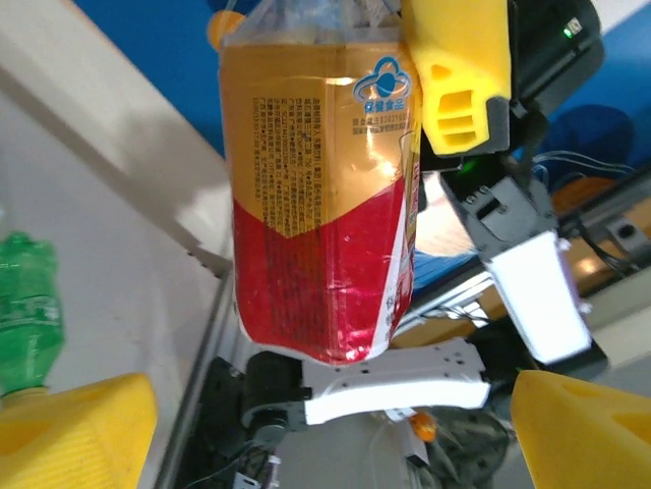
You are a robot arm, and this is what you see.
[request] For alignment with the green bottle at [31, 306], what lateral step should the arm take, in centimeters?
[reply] Lining my fingers up with the green bottle at [31, 306] takes a sideways move of 24.6 cm left.
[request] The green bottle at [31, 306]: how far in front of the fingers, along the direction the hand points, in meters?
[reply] The remaining forward travel before the fingers are even with the green bottle at [31, 306] is 0.201 m.
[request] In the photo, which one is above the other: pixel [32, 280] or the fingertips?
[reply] Pixel [32, 280] appears above the fingertips in the photo.
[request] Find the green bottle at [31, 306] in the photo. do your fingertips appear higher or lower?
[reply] In the photo, the fingertips appear lower than the green bottle at [31, 306].
